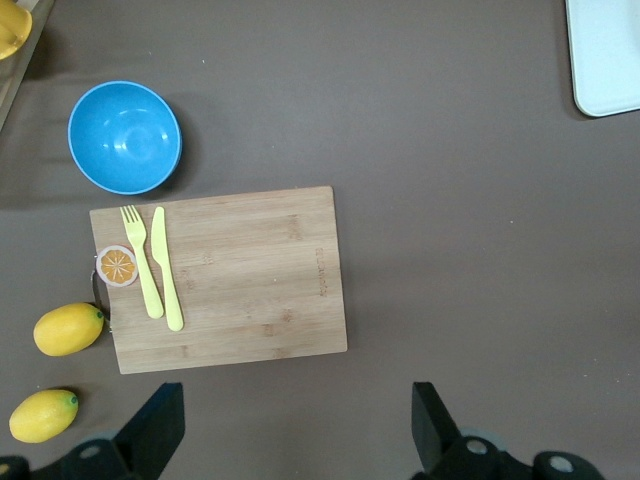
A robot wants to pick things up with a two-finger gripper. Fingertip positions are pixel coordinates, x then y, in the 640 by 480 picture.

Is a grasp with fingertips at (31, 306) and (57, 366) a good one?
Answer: No

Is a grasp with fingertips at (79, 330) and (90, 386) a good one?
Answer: No

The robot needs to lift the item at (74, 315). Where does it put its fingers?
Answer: [[55, 300], [91, 352]]

